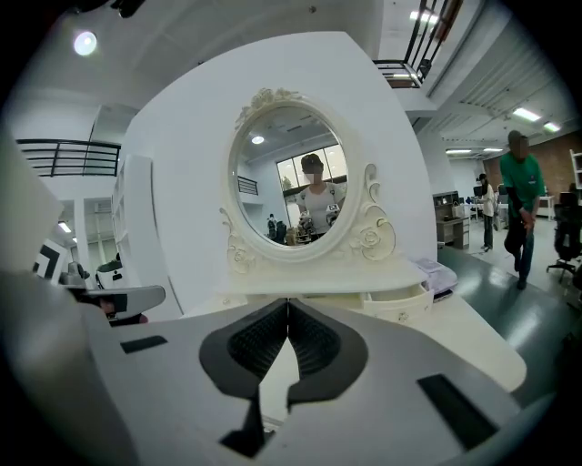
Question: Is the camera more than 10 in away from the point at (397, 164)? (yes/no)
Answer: Yes

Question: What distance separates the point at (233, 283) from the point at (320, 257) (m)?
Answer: 0.43 m

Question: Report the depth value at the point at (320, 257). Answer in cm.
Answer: 46 cm

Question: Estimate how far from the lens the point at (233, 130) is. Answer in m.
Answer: 0.50 m

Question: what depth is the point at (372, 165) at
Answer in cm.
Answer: 36 cm

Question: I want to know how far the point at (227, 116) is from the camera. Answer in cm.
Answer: 51 cm

